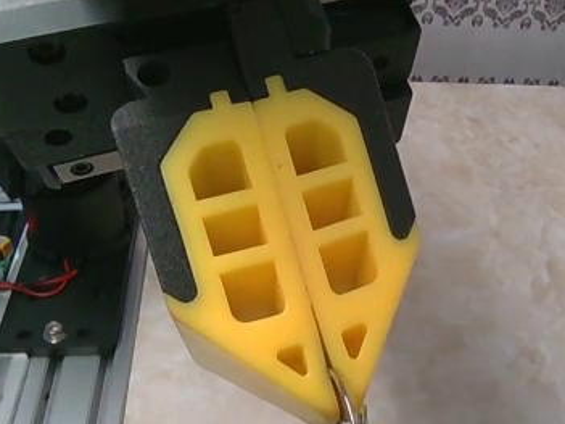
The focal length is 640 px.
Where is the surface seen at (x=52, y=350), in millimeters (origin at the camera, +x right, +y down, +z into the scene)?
(-140, 85, 404)

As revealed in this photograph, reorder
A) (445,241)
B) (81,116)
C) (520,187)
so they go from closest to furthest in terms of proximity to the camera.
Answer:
(81,116) < (445,241) < (520,187)

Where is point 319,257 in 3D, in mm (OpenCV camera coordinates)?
(7, 9, 119)

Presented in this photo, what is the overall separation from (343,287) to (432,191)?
1.400 ft

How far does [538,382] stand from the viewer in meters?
0.390

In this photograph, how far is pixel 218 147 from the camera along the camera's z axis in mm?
124

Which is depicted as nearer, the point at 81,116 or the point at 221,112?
the point at 221,112

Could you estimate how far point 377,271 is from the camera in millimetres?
121

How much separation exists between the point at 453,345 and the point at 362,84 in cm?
32.2

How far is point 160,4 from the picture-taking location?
0.425 feet

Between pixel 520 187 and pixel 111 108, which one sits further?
pixel 520 187

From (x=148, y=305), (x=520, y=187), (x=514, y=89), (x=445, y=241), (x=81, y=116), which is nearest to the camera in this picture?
(x=81, y=116)

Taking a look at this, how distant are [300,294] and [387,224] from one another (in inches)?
0.86

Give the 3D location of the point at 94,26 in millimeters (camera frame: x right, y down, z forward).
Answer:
(-36, -35, 127)

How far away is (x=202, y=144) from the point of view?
12.3 centimetres

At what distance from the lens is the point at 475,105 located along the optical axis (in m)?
0.650

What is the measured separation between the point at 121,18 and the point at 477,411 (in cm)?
33.1

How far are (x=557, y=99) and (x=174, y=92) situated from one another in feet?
2.096

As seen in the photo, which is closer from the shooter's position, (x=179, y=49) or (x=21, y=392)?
(x=179, y=49)

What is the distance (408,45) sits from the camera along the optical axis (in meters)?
0.163

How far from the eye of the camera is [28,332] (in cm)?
41.1

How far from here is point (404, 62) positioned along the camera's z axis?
0.547 feet
